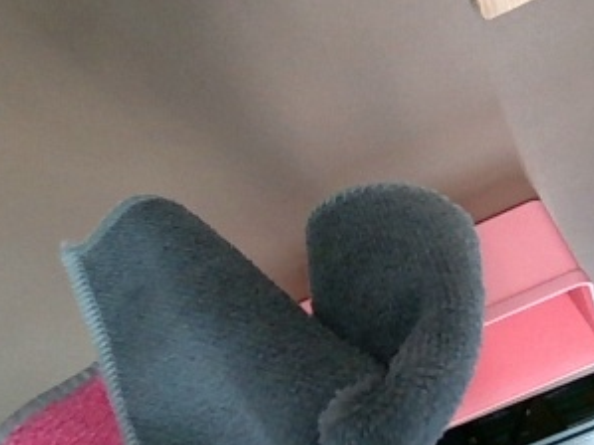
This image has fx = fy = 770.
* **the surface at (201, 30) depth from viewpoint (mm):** 454
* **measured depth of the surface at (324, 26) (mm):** 471
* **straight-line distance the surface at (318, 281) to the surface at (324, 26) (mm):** 295
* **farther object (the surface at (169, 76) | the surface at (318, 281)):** surface at (169, 76)
